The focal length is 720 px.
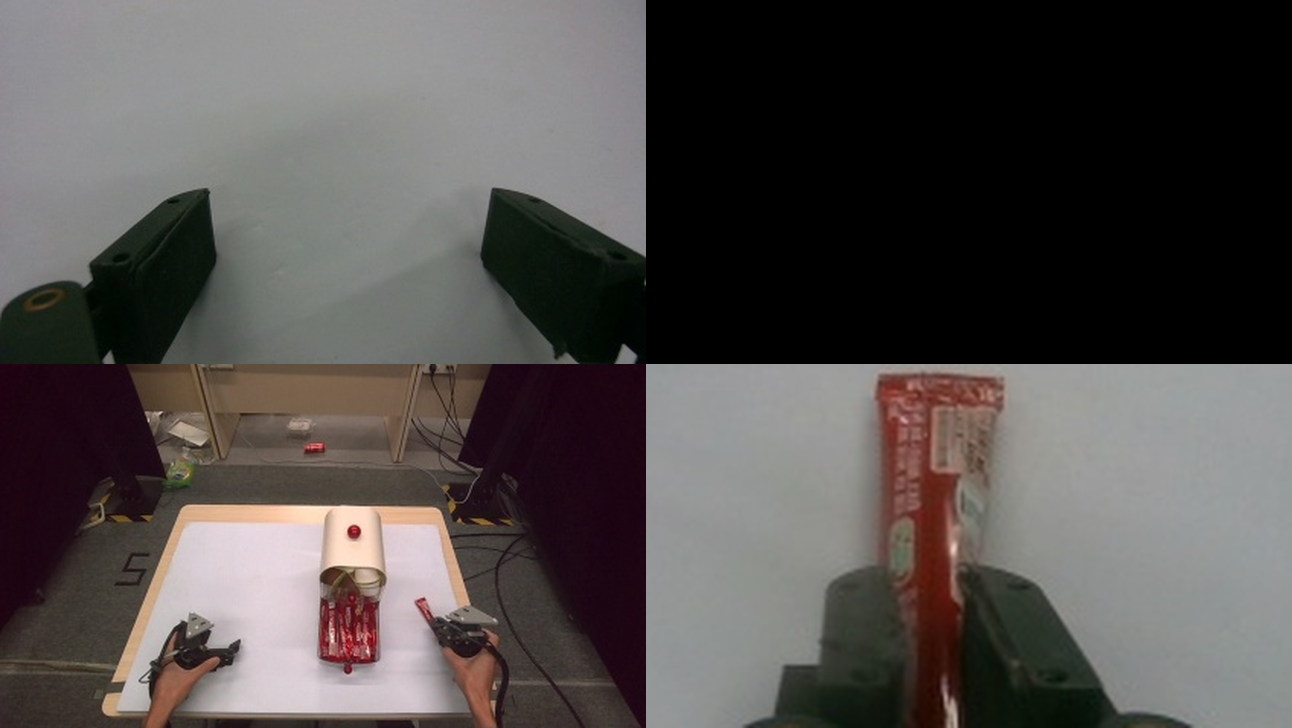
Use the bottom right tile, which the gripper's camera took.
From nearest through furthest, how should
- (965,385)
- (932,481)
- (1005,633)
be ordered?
(1005,633)
(932,481)
(965,385)

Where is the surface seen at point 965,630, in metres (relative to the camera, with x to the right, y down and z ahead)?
(-0.001, 0.011, 0.094)

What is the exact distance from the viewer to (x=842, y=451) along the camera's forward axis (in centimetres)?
15.1

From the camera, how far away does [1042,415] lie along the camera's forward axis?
16.9cm

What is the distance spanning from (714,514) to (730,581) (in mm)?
16

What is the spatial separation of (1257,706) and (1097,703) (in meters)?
0.077

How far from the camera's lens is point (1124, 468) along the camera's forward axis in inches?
6.52

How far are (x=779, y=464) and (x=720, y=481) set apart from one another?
13 millimetres

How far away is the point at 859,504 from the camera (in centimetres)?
14.4

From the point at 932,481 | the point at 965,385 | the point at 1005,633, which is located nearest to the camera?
the point at 1005,633

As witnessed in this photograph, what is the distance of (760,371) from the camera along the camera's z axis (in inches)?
6.24

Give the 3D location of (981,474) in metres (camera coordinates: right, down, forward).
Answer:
(0.002, -0.012, 0.127)

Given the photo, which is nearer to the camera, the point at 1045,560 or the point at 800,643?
the point at 800,643

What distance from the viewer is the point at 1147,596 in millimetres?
148

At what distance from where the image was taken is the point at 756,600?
0.127 m

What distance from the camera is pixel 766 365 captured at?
0.160 m

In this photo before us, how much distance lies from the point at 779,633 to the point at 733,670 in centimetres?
1.1

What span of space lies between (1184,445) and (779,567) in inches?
3.83

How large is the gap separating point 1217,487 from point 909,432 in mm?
76

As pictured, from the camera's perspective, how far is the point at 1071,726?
0.074 metres

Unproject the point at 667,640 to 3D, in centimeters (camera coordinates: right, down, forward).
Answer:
(-5.3, 1.6, 11.9)

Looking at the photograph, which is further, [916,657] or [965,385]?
[965,385]

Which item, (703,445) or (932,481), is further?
(703,445)
